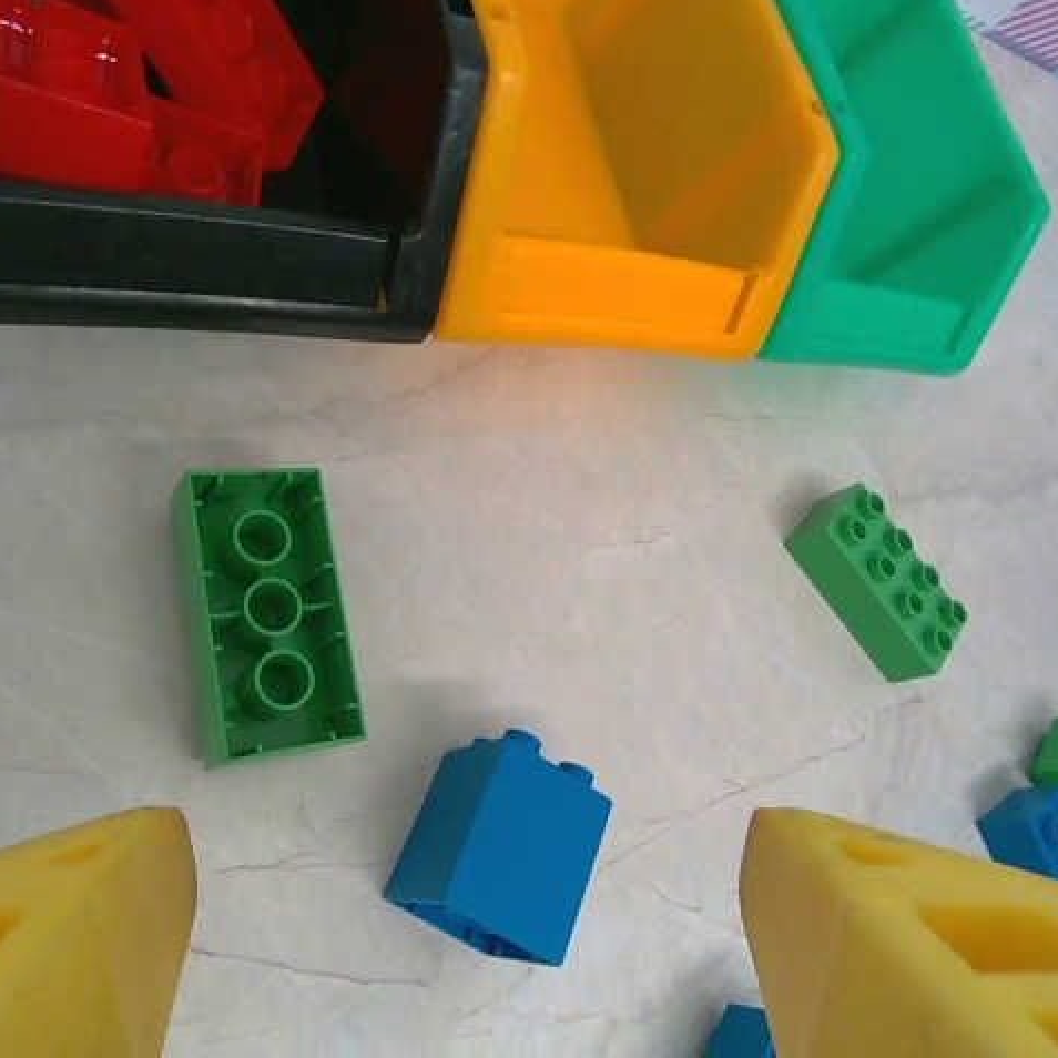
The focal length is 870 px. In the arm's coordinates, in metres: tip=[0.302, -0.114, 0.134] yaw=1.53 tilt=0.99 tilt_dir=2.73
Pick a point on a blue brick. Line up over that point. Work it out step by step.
Blue brick: pixel (506, 835)
Where the gripper would land: (210, 898)
Gap right in the picture ≈ 0.055 m
Gap up in the picture ≈ 0.012 m
Picture right, in the arm's axes = (cos(yaw), sin(yaw)) = (cos(1.53), sin(1.53)) = (0.041, 0.999)
Picture up, in the arm's axes = (-sin(yaw), cos(yaw)) = (-0.999, 0.041)
Move = gap right · picture right + gap up · picture up = 0.055 · (0.041, 0.999) + 0.012 · (-0.999, 0.041) = (-0.010, 0.055) m
Target = tip + move = (0.302, -0.114) + (-0.010, 0.055) = (0.292, -0.059) m
Length of the move = √((-0.010)² + 0.055²) = 0.056 m
Lined up before the move (within 0.02 m)? 0.056 ≥ 0.02, so no
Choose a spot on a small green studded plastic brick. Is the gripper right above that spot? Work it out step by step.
Small green studded plastic brick: pixel (857, 557)
Where the gripper would land: (210, 898)
Gap right in the picture ≈ 0.199 m
Gap up in the picture ≈ 0.106 m
Picture right, in the arm's axes = (cos(yaw), sin(yaw)) = (cos(1.53), sin(1.53)) = (0.041, 0.999)
Picture up, in the arm's axes = (-sin(yaw), cos(yaw)) = (-0.999, 0.041)
Move = gap right · picture right + gap up · picture up = 0.199 · (0.041, 0.999) + 0.106 · (-0.999, 0.041) = (-0.098, 0.203) m
Target = tip + move = (0.302, -0.114) + (-0.098, 0.203) = (0.204, 0.089) m
Length of the move = √((-0.098)² + 0.203²) = 0.225 m
Lined up (within 0.02 m)? 0.225 ≥ 0.02, so no
